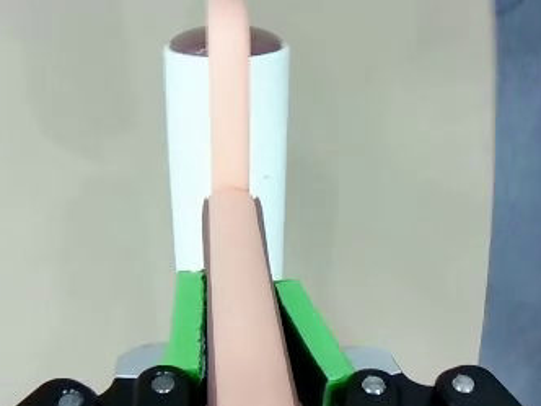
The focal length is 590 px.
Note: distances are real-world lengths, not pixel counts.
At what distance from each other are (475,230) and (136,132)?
0.24 metres

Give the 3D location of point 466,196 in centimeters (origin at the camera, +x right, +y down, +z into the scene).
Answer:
(13.3, -0.3, 38.5)

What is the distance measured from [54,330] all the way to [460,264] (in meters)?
0.28

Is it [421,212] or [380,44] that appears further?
[421,212]

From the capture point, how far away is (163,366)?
0.11 meters

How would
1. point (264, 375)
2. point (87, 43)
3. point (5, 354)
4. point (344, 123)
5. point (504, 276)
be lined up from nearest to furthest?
point (264, 375), point (87, 43), point (344, 123), point (5, 354), point (504, 276)

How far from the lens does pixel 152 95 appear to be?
13.43 inches

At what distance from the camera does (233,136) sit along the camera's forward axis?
16.6 centimetres

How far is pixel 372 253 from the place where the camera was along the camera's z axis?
1.283ft

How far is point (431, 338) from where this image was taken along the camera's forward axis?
1.378ft

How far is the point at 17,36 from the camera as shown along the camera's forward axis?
1.050ft

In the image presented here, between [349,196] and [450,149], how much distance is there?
0.242ft

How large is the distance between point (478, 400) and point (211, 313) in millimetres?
59

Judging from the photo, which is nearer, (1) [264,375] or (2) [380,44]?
(1) [264,375]

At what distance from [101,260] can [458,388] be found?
0.991 feet

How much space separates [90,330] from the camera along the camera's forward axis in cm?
38.7

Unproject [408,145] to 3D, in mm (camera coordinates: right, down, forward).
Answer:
(88, -36, 369)

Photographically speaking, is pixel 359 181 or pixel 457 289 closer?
pixel 359 181

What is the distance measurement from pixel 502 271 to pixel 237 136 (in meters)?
1.25

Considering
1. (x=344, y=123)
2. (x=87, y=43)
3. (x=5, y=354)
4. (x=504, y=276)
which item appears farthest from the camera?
(x=504, y=276)

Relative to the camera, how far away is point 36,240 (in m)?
0.36

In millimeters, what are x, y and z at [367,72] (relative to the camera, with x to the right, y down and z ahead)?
(59, -79, 351)

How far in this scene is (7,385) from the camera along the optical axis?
0.40 meters
